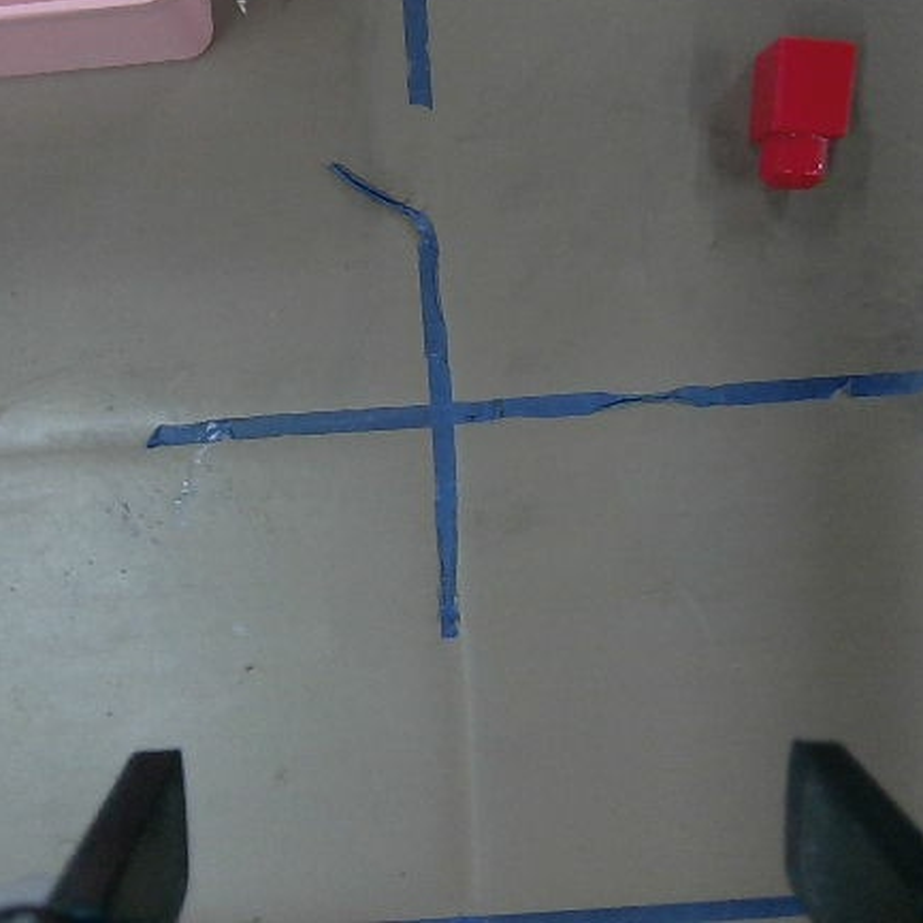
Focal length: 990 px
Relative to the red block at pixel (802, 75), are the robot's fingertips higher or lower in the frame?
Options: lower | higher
lower
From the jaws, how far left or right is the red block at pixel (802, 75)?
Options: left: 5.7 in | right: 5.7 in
right: 5.7 in
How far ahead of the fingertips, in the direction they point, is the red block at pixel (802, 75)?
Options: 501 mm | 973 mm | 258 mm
258 mm
